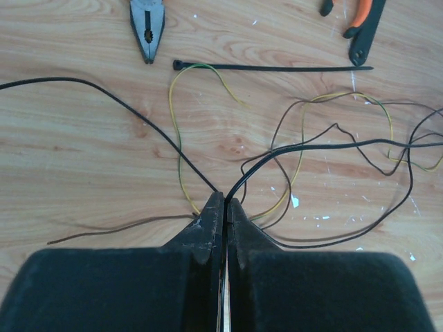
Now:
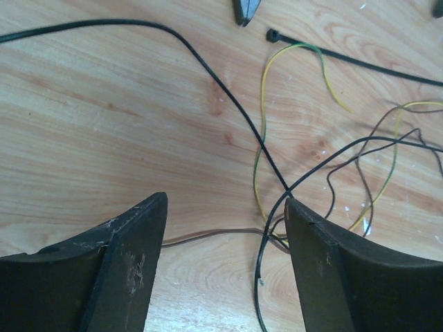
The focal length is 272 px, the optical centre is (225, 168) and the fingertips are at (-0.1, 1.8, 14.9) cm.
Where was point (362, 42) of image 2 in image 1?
[259, 51]
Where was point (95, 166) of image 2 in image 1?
[52, 195]
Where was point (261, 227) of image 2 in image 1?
[191, 213]
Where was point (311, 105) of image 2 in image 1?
[223, 112]
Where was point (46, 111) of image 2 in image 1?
[6, 162]
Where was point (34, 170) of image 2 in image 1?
[5, 207]
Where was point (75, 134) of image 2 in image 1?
[32, 174]
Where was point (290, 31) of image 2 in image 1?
[193, 57]
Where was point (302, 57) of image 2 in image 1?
[206, 75]
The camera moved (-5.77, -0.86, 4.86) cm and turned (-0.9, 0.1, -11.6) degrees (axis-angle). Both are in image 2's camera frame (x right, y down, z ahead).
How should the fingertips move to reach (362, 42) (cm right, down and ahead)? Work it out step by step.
In image 1: (259, 51)
Lens distortion: small
Corrected for the turn = (259, 51) rotated by (0.9, -0.1, 11.6) degrees = (282, 55)
Disparity in x = 282 − 362 = -80 px
Pixels from centre = 282 − 225 = 57 px
Depth = (focal length × move right − pixels from centre × move ahead) / disparity = (272 × (-5.77) − 57 × 4.86) / (-80) = (-1569.44 − 277.02) / (-80) = -1846.46 / (-80) = 23.1 cm
Right of the camera ≈ 11.8 cm
Down from the camera ≈ -10.9 cm
Offset = (right, down, depth) − fingertips = (11.8, -10.9, 23.1) − (-0.1, 1.8, 14.9) = (11.9, -12.7, 8.2) cm
Is that point where the fingertips would close? no
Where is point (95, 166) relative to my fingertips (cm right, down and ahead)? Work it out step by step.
In image 1: (52, 195)
Lens distortion: small
Corrected for the turn = (52, 195) rotated by (0.9, -0.1, 11.6) degrees = (50, 155)
Disparity in x = 50 − 95 = -45 px
Pixels from centre = 50 − 225 = -175 px
Depth = (focal length × move right − pixels from centre × move ahead) / disparity = (272 × (-5.77) − (-175) × 4.86) / (-45) = (-1569.44 − (-850.5)) / (-45) = -718.94 / (-45) = 16.0 cm
Right of the camera ≈ -7.8 cm
Down from the camera ≈ -0.1 cm
Offset = (right, down, depth) − fingertips = (-7.8, -0.1, 16.0) − (-0.1, 1.8, 14.9) = (-7.7, -1.9, 1.1) cm
Is that point where the fingertips would close? no
